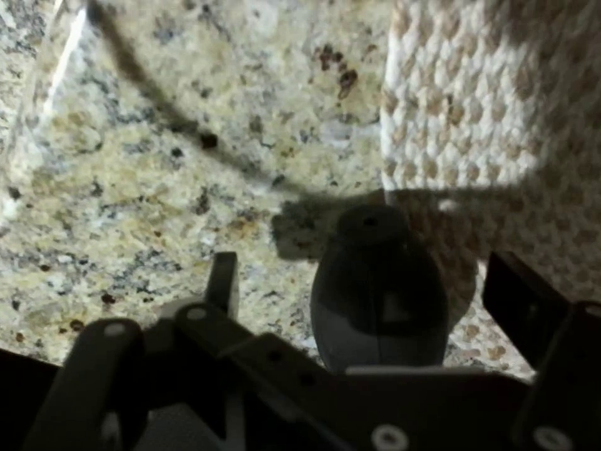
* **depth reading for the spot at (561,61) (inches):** 6.5
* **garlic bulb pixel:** not in frame
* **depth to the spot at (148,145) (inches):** 6.2
